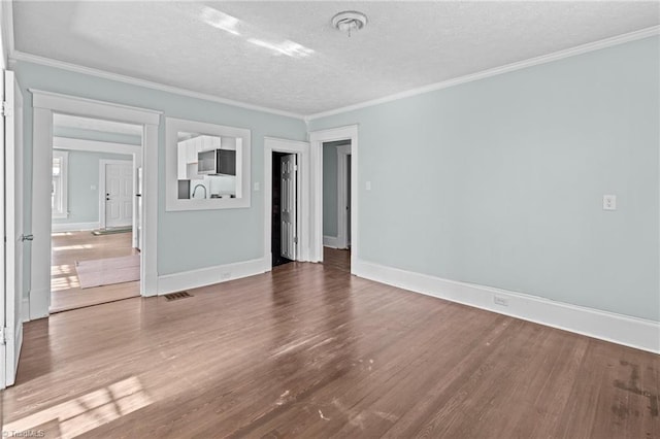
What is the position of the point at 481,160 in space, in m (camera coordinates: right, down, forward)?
(1.72, -0.68, 3.93)

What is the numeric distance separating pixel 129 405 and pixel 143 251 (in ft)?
8.27

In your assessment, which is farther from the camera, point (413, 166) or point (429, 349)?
point (413, 166)

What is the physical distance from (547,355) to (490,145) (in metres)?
2.19

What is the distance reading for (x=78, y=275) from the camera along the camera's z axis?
5.21 meters

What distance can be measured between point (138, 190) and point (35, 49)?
514 centimetres

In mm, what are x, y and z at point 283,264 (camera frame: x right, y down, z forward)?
(-845, 808, 6199)

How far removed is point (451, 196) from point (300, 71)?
90.4 inches

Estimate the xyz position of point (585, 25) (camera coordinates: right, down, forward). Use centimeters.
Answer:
(204, -155, 275)

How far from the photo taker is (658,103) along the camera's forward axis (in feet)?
9.25

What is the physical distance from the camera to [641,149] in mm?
2902

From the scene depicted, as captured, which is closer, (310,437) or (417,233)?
(310,437)

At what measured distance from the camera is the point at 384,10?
2514mm

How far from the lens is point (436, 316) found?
11.9 ft

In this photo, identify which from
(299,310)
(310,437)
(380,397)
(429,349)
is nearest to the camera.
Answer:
(310,437)

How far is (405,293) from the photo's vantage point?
449cm

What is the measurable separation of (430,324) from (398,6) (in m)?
2.80

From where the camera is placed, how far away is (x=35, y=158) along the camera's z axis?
3.44 metres

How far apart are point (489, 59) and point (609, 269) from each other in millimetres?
2277

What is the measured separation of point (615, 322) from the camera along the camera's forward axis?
9.95ft

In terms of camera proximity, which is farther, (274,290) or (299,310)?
(274,290)

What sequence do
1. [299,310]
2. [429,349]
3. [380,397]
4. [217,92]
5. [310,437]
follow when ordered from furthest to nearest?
[217,92]
[299,310]
[429,349]
[380,397]
[310,437]

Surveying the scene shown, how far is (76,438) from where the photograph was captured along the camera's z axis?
1809 mm
